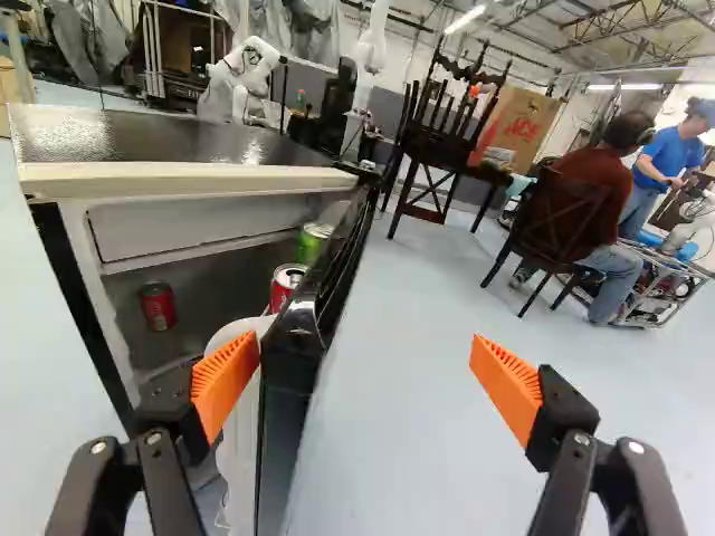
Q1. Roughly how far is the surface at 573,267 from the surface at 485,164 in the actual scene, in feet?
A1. 3.5

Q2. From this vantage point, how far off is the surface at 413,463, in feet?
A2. 2.8

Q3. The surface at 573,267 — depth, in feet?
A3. 5.6

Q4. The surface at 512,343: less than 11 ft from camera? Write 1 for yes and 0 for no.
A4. 1

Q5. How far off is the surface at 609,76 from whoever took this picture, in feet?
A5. 16.6

